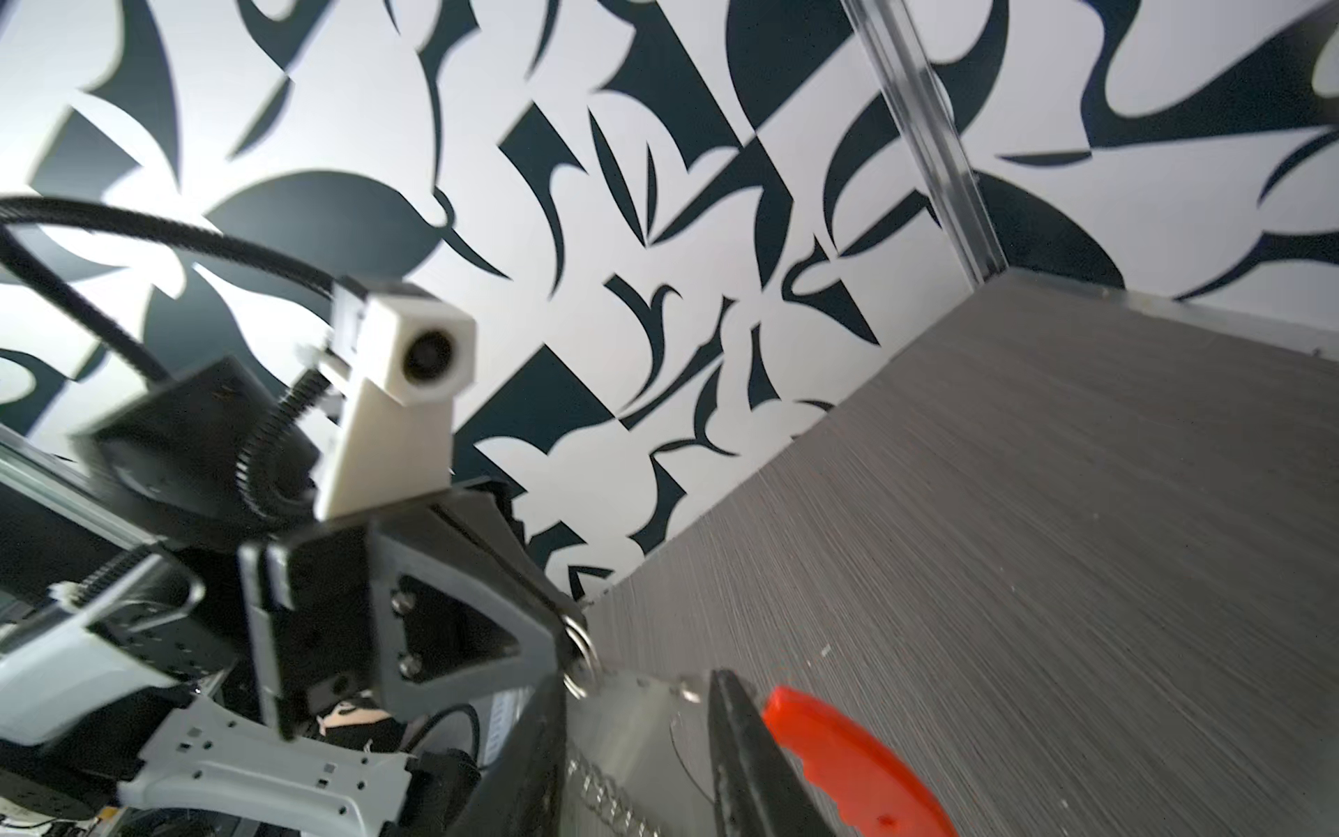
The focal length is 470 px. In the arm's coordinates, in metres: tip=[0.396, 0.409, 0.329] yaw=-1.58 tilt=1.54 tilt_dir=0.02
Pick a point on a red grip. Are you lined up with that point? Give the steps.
Red grip: pixel (886, 803)
Spot straight below the gripper: below the picture
Offset right in the picture: about 0.019 m
Offset up in the picture: about 0.005 m
Picture right, in the arm's axes = (cos(yaw), sin(yaw)) = (cos(-1.58), sin(-1.58)) = (-0.009, -1.000)
Picture up, in the arm's axes = (-sin(yaw), cos(yaw)) = (1.000, -0.009)
Move = offset right * picture right + offset up * picture up = 0.019 * (-0.009, -1.000) + 0.005 * (1.000, -0.009) = (0.005, -0.019) m
New position = tip + move = (0.396, 0.409) + (0.005, -0.019) = (0.401, 0.390) m
Distance to move = sqrt(0.005^2 + (-0.019)^2) = 0.01965 m
Lined up (within 0.02 m)? 0.01965 < 0.02, so yes
